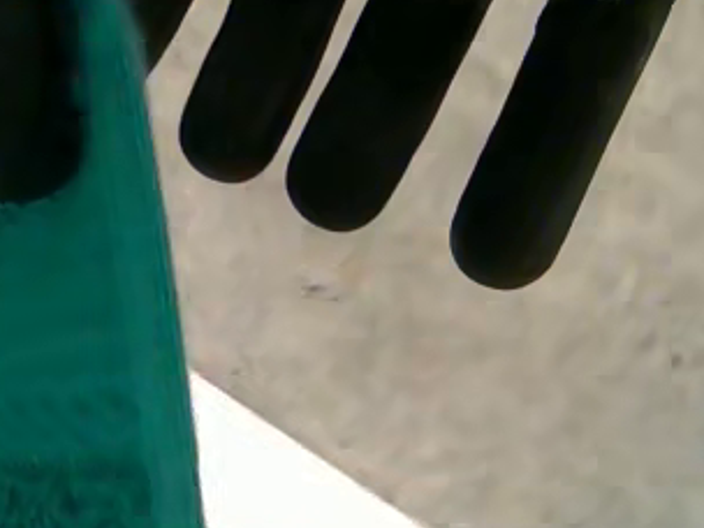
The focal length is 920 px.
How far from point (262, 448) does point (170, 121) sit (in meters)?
0.244

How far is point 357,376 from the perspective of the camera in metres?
0.686

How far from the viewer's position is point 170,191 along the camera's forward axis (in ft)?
2.176

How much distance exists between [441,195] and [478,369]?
0.130m

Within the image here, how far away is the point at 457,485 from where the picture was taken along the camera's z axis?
701 mm

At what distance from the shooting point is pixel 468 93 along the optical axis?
0.628 metres

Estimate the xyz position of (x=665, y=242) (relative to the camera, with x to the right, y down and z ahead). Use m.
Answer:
(0.206, -0.015, 0.642)

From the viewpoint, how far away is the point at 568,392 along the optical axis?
0.676 metres

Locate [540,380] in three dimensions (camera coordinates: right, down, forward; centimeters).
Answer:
(13.2, 8.3, 67.5)

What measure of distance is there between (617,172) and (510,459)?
220mm

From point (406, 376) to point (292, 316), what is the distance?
0.094 m

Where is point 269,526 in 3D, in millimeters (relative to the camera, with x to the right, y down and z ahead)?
(-51, 161, 560)

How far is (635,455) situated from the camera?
2.241 ft

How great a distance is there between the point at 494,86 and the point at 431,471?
0.285 metres

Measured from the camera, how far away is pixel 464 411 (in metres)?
0.686

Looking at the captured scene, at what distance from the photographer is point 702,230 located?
0.638 metres

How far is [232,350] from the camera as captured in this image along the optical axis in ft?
2.261

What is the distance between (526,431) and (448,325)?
0.321 feet
